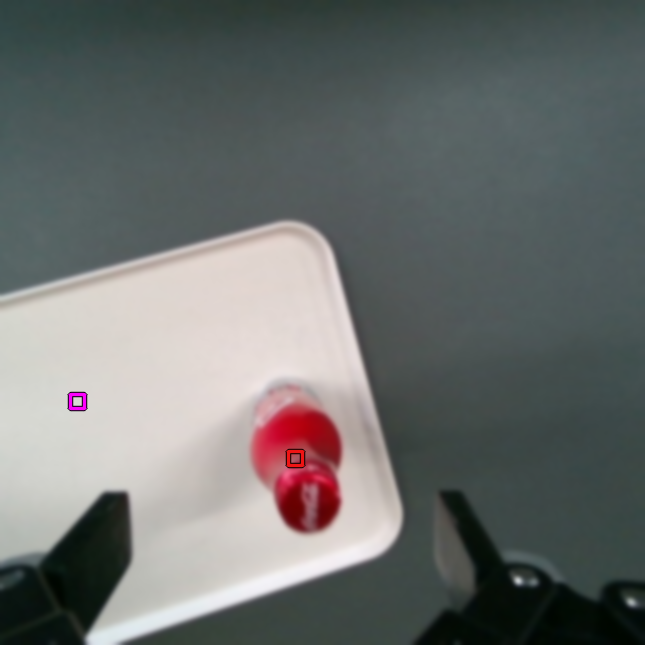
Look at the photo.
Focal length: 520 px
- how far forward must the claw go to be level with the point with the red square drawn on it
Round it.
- 0.08 m.
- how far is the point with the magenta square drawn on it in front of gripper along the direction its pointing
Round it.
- 0.22 m.
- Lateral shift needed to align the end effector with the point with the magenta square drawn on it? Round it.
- Left: 0.16 m.
